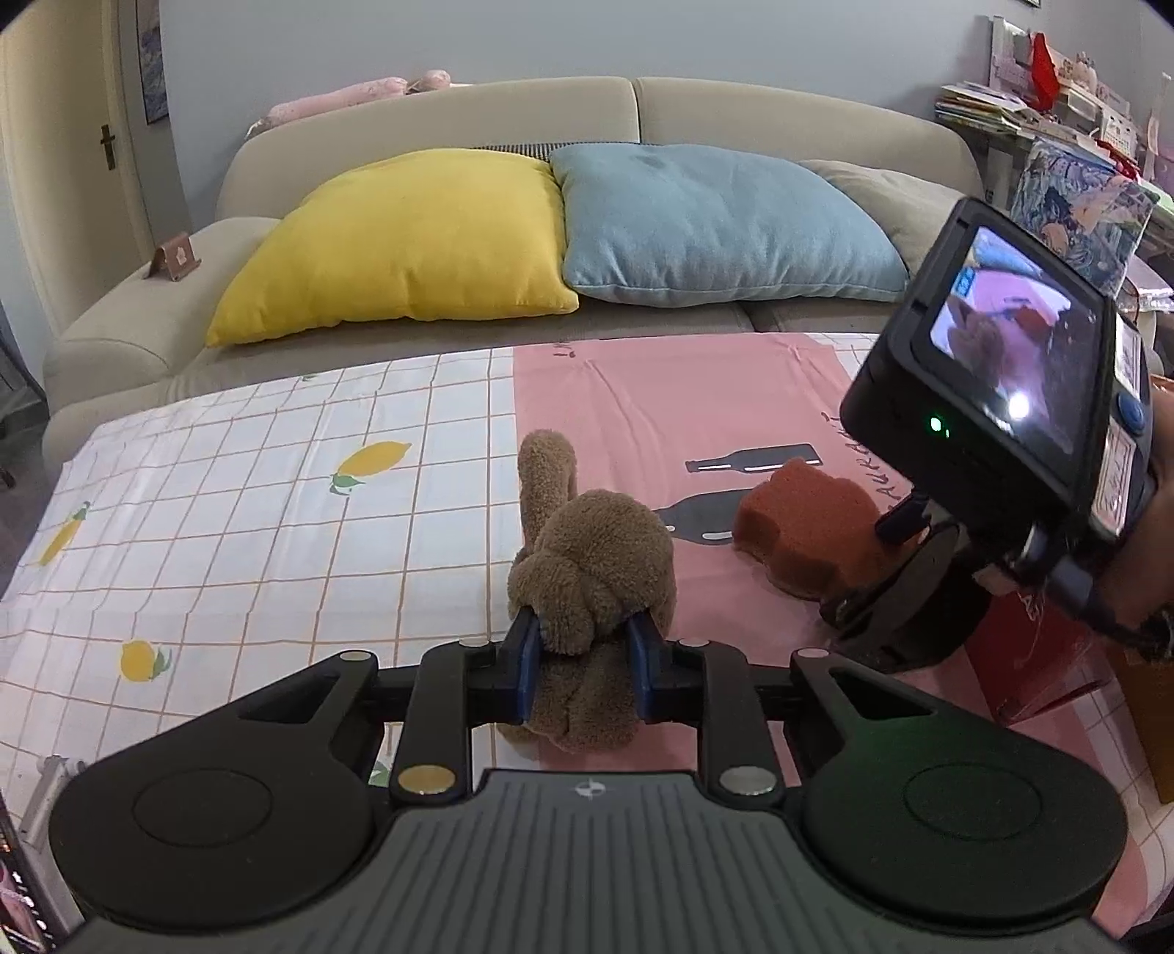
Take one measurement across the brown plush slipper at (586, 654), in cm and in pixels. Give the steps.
Actual size ≈ 6.8 cm
Edges: (578, 752), (600, 488)
Size in pixels = sqrt((600 - 578)^2 + (752 - 488)^2) = 265 px
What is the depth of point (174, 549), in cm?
31.5
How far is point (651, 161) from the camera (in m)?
0.628
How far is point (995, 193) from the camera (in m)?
1.072
